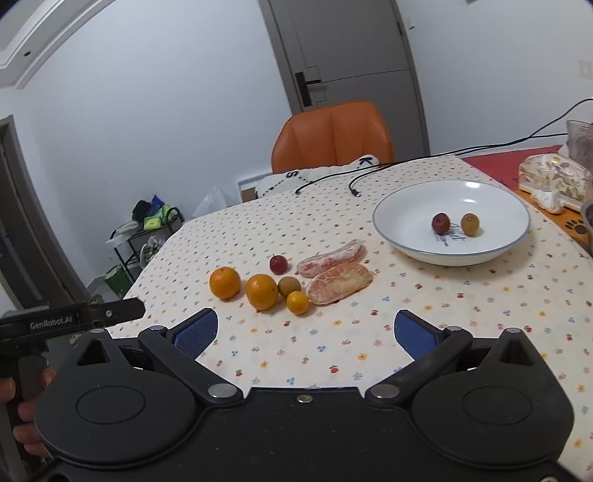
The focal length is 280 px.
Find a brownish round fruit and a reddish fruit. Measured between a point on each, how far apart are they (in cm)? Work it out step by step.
Brownish round fruit: pixel (290, 286), depth ≈ 30.4 cm
Reddish fruit: pixel (440, 223), depth ≈ 31.9 cm
Offset across the image ≈ 20.1 cm
Depth offset = 31.9 - 30.4 = 1.5 cm
Total distance = √(offset across the image² + depth offset²) = √(20.1² + 1.5²) = 20.2 cm
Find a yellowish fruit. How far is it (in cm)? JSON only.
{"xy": [470, 224], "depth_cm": 30.0}
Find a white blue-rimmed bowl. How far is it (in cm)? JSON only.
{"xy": [407, 207], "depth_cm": 38.5}
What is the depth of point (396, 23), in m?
1.335
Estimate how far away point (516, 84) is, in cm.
67.4
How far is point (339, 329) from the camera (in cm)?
25.5
